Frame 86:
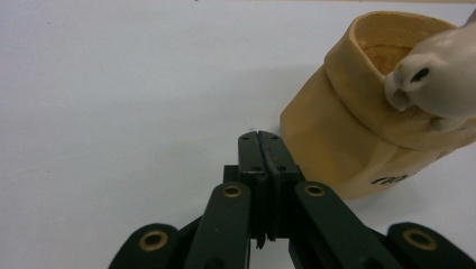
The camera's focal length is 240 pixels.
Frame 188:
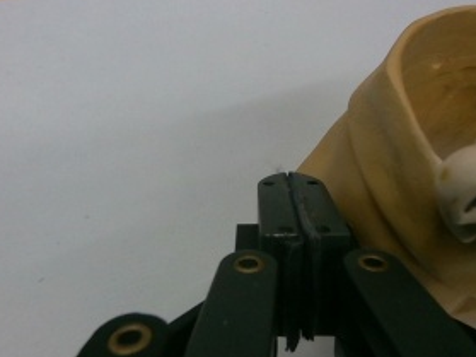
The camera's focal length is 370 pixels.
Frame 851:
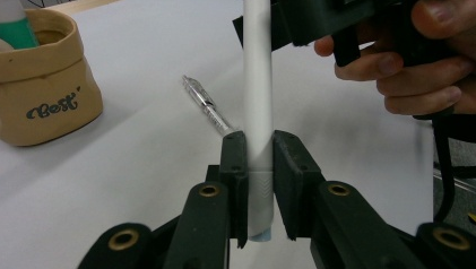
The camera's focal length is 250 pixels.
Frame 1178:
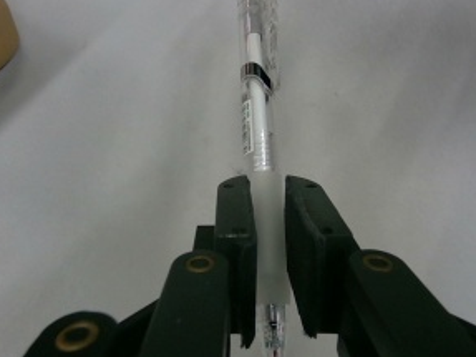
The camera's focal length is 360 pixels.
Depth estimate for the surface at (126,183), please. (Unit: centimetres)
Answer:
15.8
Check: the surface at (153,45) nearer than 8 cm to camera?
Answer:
No
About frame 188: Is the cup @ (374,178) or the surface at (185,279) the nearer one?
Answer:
cup @ (374,178)
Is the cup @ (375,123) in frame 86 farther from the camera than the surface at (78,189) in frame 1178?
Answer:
No
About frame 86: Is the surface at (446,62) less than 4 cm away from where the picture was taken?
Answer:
No
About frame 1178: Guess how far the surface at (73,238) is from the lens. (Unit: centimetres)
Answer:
14.7
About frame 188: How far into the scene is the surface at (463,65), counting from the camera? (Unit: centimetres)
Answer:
8.5
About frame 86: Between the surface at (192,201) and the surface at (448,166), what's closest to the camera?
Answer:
surface at (192,201)
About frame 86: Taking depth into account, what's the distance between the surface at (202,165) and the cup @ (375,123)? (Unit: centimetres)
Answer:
9.1
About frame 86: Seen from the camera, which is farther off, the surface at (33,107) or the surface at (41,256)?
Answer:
surface at (33,107)
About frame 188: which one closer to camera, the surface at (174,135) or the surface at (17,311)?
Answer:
surface at (17,311)
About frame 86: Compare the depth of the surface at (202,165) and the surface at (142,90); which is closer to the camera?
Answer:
surface at (202,165)
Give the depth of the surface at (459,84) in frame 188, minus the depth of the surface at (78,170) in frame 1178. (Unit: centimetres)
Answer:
-7.0
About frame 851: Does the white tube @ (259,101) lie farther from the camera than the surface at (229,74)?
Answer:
No
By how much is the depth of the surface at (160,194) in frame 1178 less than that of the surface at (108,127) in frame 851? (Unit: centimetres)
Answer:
6.1
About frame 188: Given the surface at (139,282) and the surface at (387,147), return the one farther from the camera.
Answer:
surface at (139,282)
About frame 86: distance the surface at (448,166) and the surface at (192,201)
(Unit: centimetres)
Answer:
18.2
